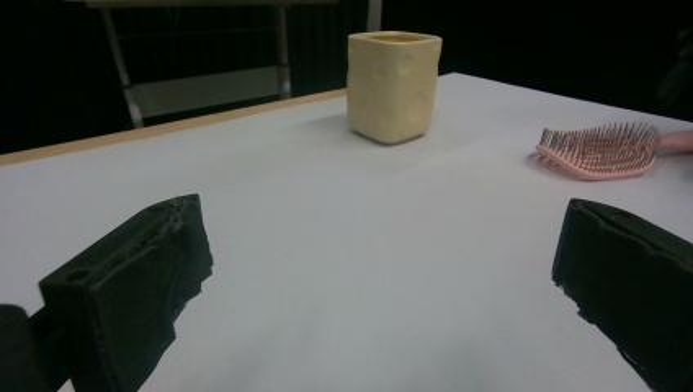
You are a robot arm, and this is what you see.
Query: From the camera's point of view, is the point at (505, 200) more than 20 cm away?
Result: Yes.
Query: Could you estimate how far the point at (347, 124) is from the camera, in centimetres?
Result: ~46.3 cm.
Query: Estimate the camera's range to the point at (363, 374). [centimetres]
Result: ~16.8 cm.
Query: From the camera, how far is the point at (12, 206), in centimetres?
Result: ~28.5 cm.
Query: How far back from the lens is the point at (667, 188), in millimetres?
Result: ~332 mm.
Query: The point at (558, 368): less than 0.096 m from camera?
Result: No.
